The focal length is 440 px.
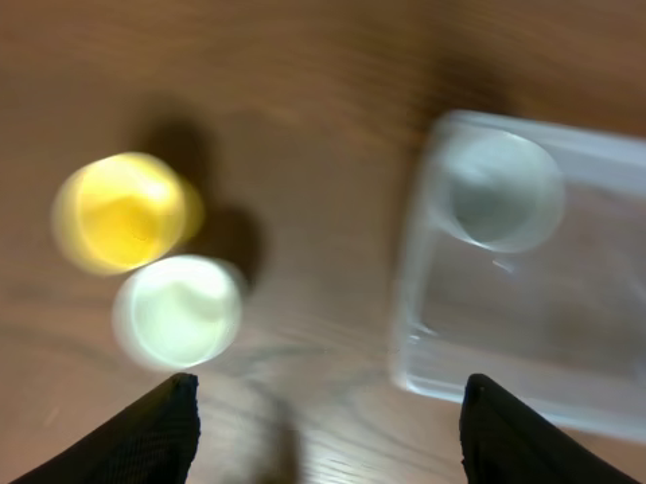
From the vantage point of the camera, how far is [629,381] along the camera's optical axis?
38.2 centimetres

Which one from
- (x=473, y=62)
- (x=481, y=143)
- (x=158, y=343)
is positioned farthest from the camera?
(x=473, y=62)

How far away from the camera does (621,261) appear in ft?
1.231

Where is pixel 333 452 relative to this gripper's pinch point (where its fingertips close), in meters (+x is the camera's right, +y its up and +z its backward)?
(0.009, -0.155, -0.295)

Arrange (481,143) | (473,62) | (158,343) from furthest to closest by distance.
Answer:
(473,62) → (158,343) → (481,143)

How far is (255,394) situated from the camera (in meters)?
0.388

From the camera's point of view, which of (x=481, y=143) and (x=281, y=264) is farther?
(x=281, y=264)

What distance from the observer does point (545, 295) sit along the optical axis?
37.8 centimetres

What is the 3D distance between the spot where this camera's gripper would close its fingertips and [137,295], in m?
0.265

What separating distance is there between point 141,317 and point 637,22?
0.471m

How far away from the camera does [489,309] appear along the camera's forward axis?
38.0cm

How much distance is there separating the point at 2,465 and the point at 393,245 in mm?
407

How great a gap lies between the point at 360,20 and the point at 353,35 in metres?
0.014

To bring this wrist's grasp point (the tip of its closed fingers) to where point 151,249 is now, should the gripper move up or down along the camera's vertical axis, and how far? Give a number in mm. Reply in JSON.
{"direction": "up", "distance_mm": 28}

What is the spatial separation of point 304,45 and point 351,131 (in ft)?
0.272

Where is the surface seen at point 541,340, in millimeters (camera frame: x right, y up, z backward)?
(192, -87, -381)

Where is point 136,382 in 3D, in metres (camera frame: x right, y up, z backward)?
(-0.166, -0.126, -0.390)

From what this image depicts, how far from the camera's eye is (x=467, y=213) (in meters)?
0.377

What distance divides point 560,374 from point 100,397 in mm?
410

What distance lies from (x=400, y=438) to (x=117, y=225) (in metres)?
0.299

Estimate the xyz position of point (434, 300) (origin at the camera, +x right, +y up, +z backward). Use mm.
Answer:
(97, -51, -381)

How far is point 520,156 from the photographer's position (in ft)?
0.996

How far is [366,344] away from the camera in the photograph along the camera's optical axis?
1.262 feet

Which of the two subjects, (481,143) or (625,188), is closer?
(481,143)

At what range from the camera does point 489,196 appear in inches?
14.57

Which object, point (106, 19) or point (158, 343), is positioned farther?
point (106, 19)

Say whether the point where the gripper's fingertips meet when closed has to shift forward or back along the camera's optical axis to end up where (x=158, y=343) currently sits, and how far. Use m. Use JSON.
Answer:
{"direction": "forward", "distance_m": 0.231}
